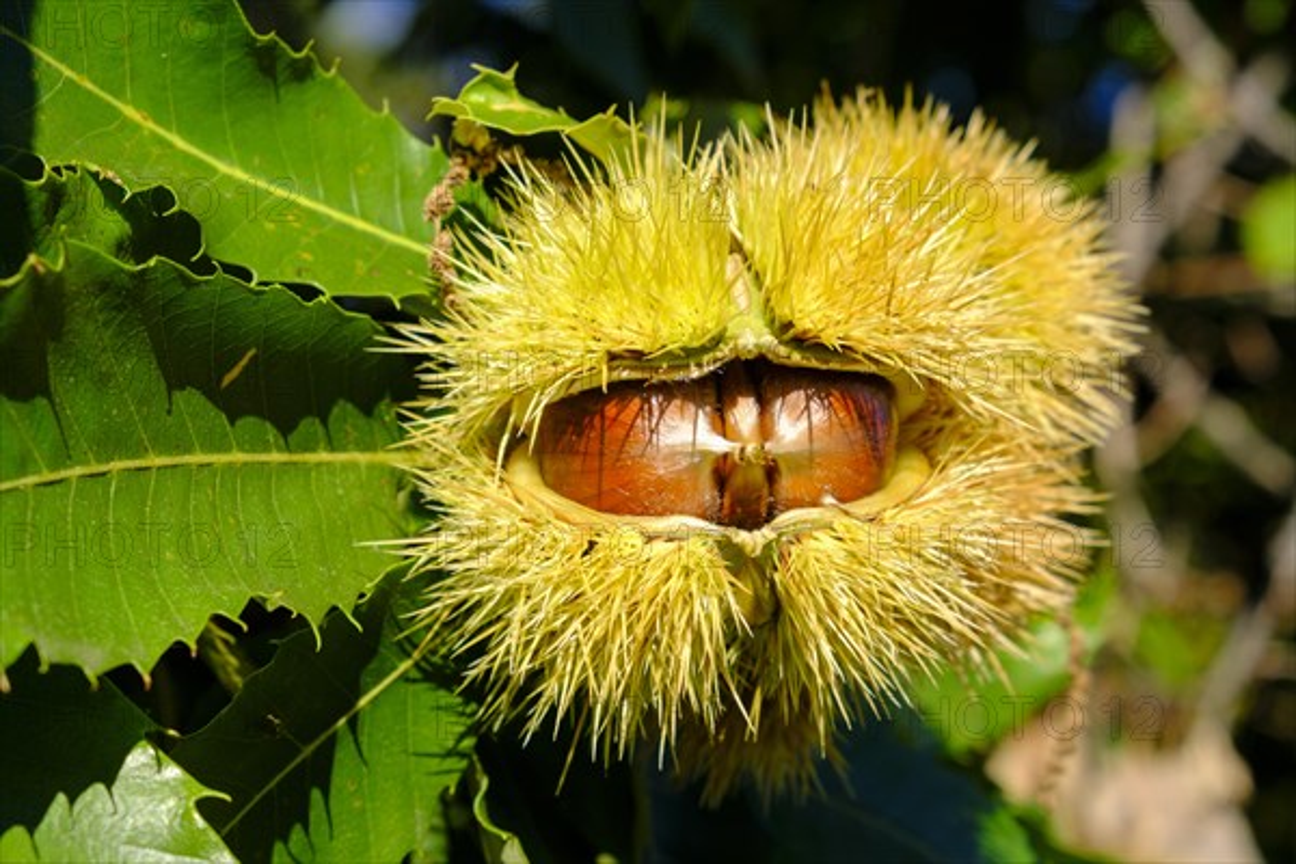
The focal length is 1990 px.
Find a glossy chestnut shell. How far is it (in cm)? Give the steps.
Location: (722, 443)
Edges: (532, 452), (895, 430)
Apparent size = √((895 - 532)² + (452 - 430)²) = 364 px
Real size ≈ 4.0 cm
Distance = focal length · real size / apparent size = 1990 · 4.0 / 364 = 21.9 cm
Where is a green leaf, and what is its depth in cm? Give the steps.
Location: (530, 115)
Edges: (433, 100), (629, 141)
Apparent size = √((629 - 433)² + (141 - 100)²) = 200 px
Real size ≈ 2.3 cm
Distance = focal length · real size / apparent size = 1990 · 2.3 / 200 = 22.9 cm
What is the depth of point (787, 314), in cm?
21.7
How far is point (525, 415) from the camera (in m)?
0.22
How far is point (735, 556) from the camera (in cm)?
21.3
